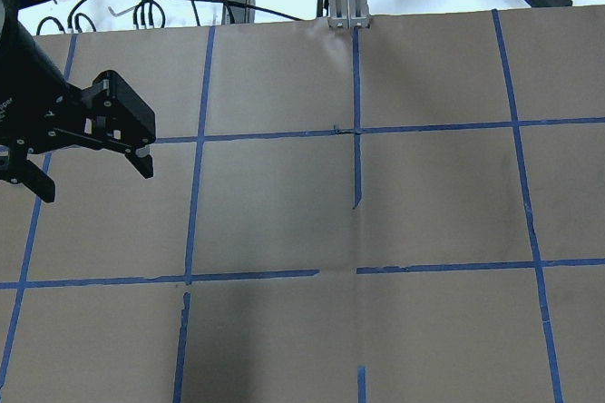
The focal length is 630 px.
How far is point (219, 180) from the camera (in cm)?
95.5
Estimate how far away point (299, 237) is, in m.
0.910
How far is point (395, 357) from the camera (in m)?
0.830
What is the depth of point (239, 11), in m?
1.176
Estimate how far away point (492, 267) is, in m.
0.871
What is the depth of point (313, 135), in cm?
98.5
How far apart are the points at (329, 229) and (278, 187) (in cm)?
10.7
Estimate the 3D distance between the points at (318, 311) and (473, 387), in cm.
22.7
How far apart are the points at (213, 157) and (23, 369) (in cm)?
40.6
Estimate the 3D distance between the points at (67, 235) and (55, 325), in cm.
14.5
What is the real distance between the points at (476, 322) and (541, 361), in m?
0.095
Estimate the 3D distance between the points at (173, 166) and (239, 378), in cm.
36.1
